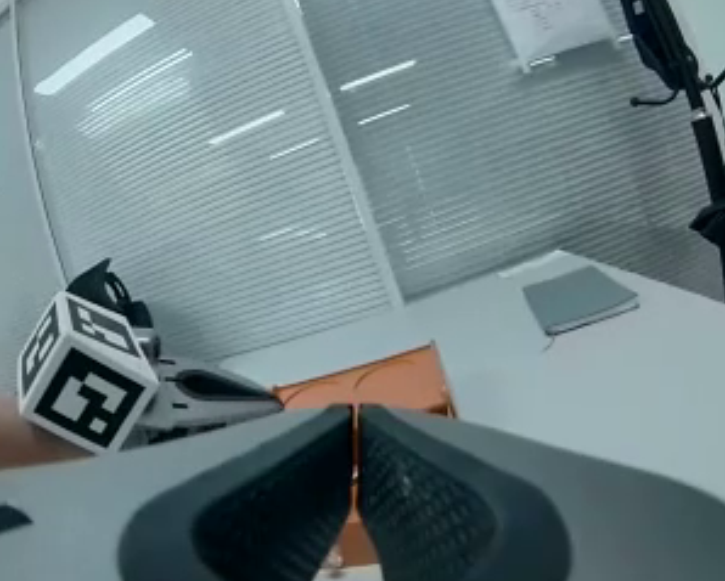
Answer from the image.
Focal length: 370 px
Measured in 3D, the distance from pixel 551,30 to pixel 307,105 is 71 cm.
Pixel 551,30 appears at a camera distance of 78 cm.
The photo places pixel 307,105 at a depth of 90 cm.
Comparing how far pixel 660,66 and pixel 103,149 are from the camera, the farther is pixel 103,149.
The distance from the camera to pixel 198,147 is 95 cm.
